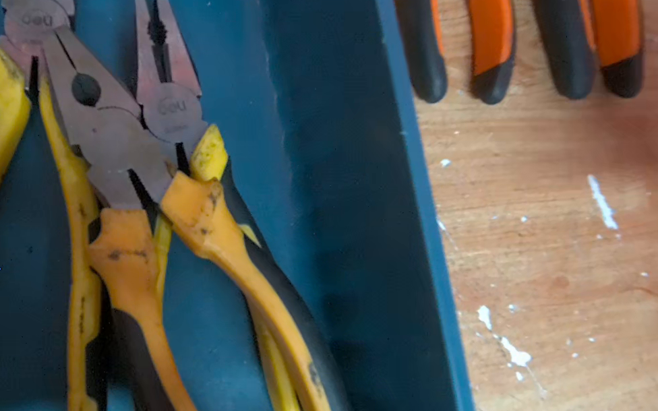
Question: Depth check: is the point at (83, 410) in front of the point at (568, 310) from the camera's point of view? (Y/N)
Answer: Y

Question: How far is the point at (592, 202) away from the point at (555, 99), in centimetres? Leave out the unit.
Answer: 5.1

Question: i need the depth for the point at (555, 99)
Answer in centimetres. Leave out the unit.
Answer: 26.1

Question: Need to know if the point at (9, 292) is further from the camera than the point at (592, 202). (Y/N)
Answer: N

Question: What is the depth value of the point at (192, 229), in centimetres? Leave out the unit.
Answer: 13.0

